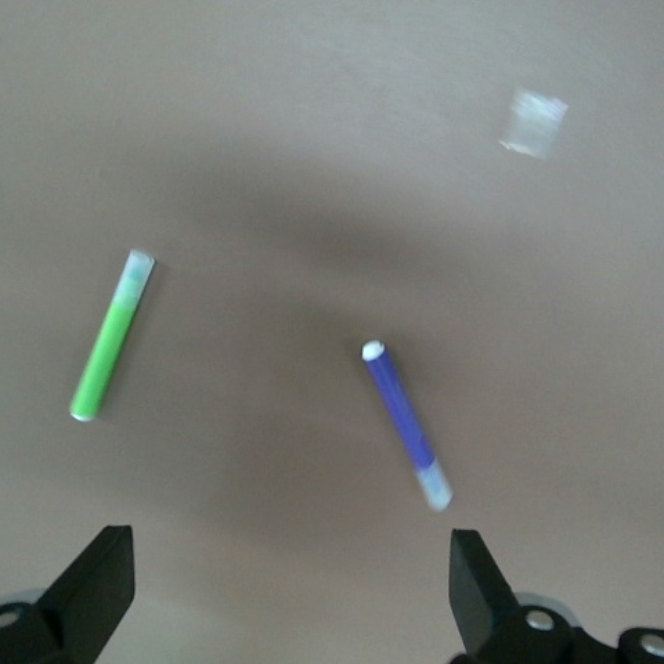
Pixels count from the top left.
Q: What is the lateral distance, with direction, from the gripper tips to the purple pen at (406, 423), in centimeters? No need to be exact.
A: Something like 6 cm right.
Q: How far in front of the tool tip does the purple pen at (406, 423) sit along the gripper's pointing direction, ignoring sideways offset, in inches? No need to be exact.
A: Looks like 8 in.
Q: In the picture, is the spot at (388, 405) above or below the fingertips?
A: The spot at (388, 405) appears above the fingertips in the picture.
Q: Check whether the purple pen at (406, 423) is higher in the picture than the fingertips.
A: Yes.
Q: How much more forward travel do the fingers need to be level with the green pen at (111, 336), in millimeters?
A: The green pen at (111, 336): 199 mm.
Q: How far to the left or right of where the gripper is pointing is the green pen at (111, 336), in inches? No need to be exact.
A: Roughly 5 in left for the green pen at (111, 336).
